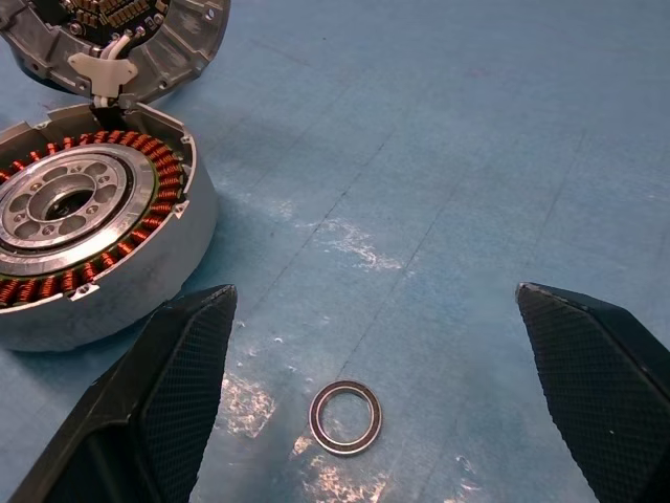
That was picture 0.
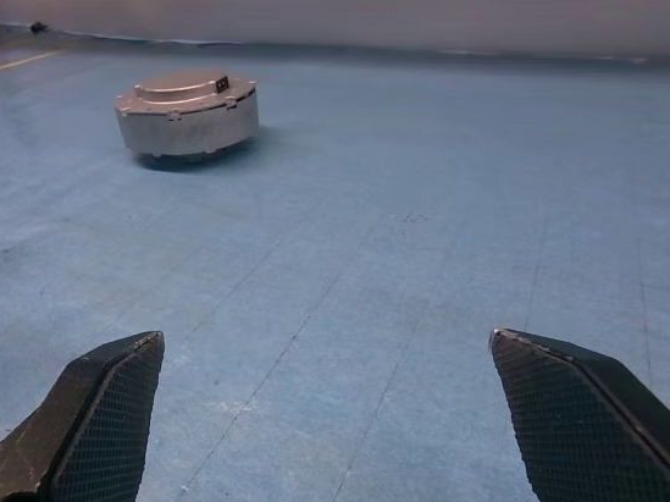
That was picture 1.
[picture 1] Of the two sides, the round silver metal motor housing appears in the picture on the left.
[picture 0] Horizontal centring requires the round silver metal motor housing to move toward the right.
